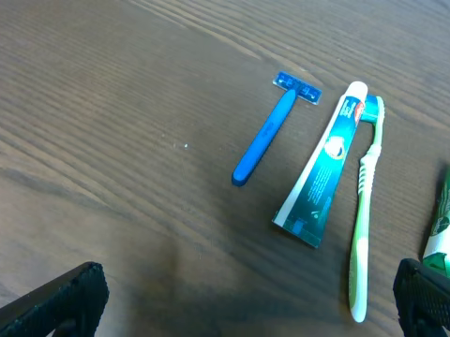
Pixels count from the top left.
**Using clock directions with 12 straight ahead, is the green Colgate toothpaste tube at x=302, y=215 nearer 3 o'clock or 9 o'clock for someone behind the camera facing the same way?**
3 o'clock.

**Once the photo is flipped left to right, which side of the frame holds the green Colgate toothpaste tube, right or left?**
Left.

